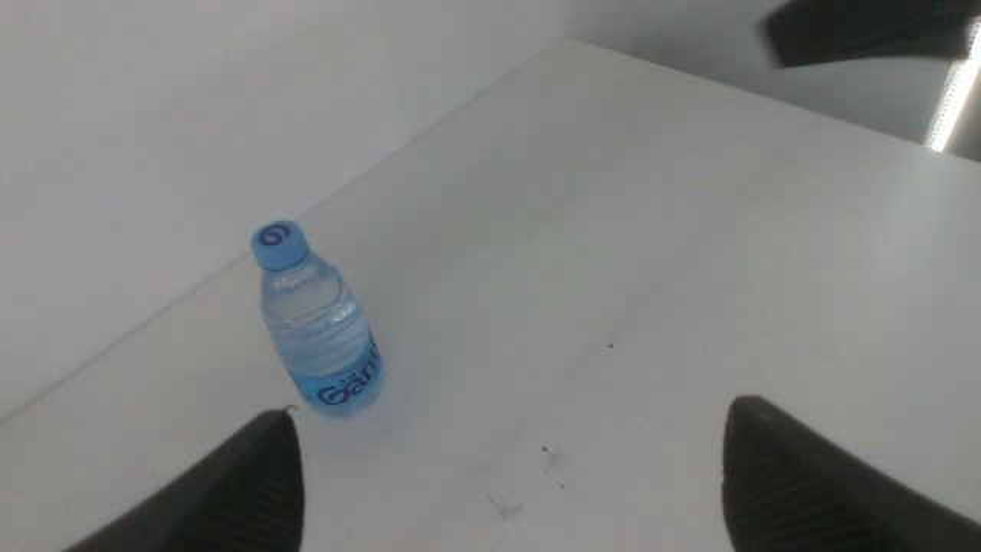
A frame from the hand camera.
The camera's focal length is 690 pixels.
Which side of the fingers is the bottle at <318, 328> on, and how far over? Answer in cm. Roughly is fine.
11 cm to the left
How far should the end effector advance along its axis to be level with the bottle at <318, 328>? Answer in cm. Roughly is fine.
30 cm
